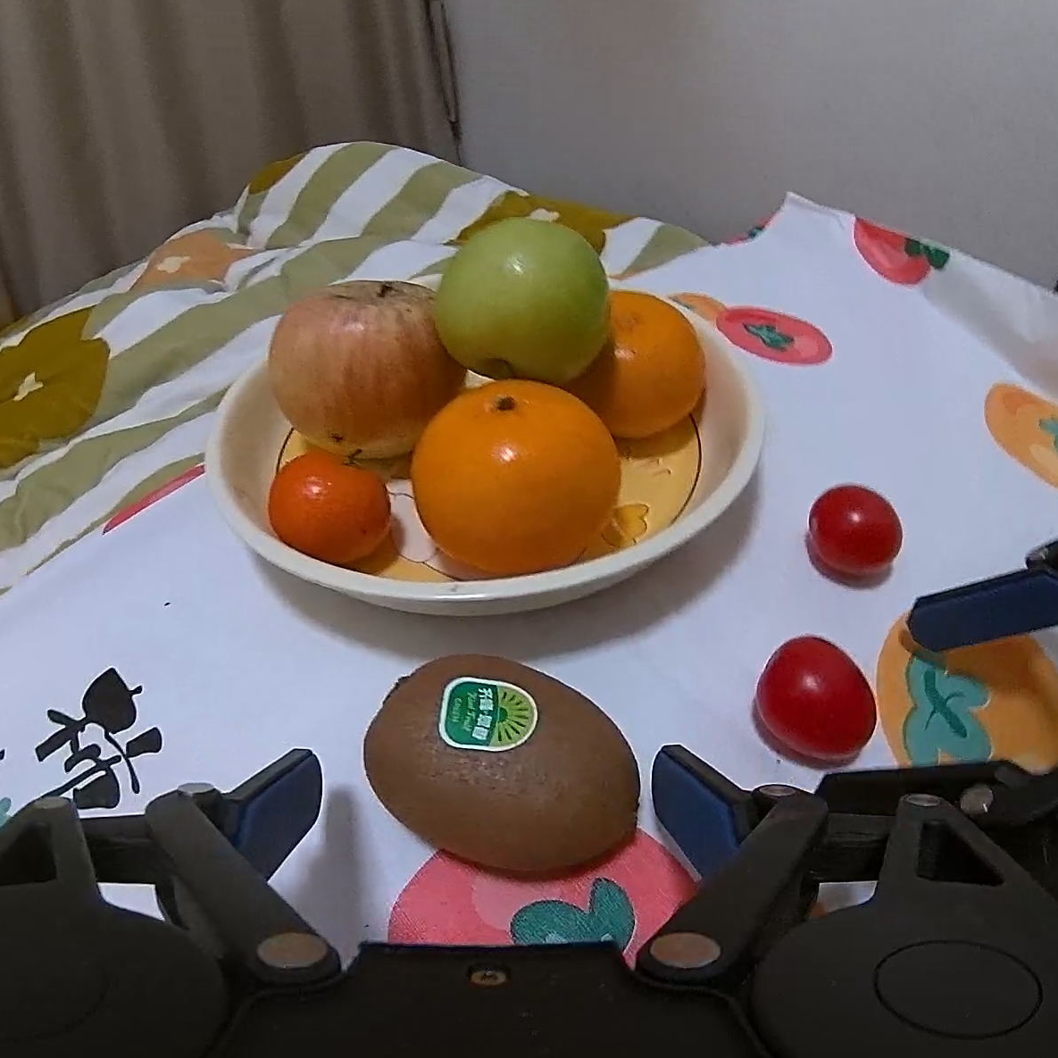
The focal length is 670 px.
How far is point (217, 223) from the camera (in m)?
0.970
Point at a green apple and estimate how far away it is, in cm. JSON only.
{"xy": [520, 304], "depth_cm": 17.9}
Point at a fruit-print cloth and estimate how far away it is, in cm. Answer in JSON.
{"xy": [917, 373], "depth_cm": 28.1}
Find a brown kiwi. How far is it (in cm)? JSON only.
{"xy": [535, 788], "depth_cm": 13.7}
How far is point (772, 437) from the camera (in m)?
0.252
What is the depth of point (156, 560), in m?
0.237
